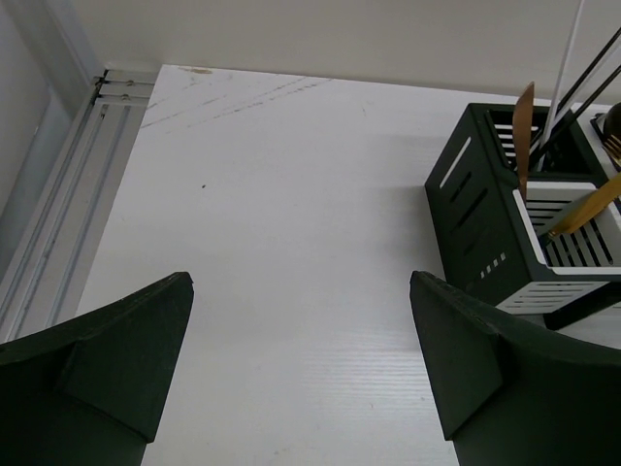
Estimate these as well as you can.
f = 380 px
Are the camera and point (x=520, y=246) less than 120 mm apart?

No

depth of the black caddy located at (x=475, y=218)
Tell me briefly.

About 349 mm.

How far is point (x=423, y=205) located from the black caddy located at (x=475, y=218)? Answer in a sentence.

They're about 114 mm apart.

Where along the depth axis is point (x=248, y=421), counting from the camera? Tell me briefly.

324 mm.

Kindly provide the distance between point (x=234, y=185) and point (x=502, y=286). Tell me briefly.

Roughly 302 mm.

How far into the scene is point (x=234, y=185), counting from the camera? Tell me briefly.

Roughly 448 mm.

